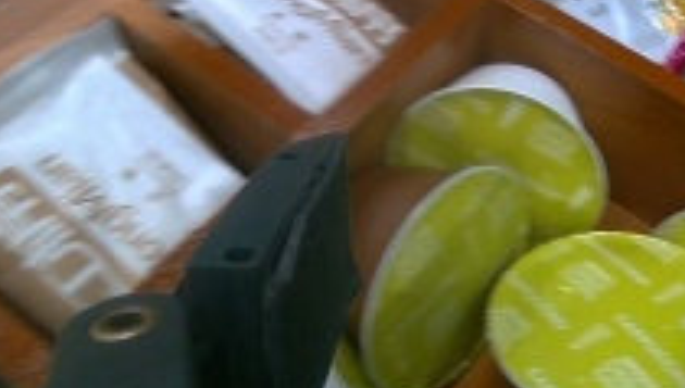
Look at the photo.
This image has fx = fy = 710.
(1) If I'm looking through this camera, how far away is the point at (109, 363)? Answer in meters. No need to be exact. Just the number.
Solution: 0.07
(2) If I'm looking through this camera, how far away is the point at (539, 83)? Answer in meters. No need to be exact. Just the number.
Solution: 0.17
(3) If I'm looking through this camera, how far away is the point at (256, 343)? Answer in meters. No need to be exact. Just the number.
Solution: 0.07
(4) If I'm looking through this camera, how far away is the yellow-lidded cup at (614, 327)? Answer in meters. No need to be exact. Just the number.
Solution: 0.14
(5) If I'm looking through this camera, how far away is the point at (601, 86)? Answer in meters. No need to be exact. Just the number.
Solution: 0.17
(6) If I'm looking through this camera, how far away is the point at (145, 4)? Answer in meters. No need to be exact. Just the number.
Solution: 0.17
